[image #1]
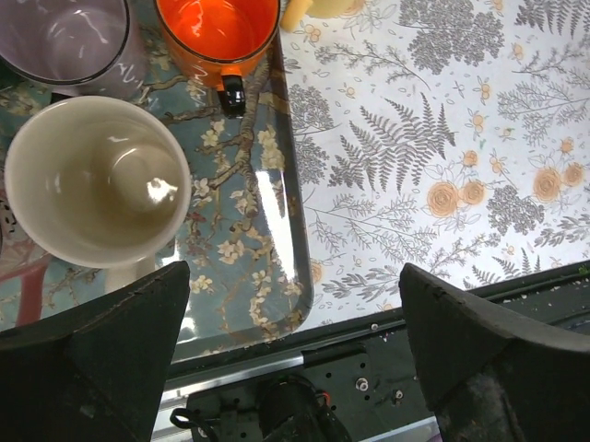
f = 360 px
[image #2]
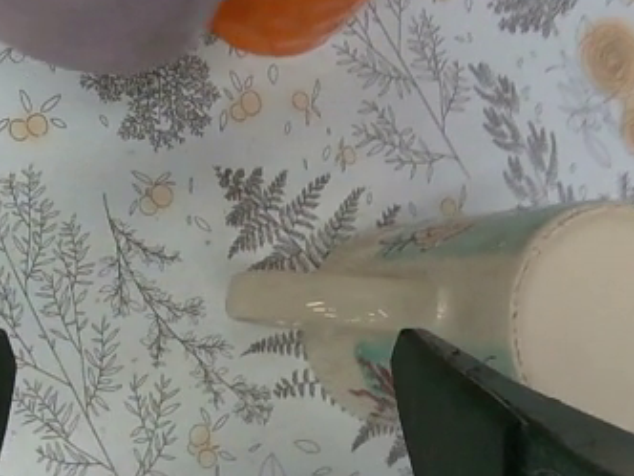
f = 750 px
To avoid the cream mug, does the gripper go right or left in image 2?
Left.
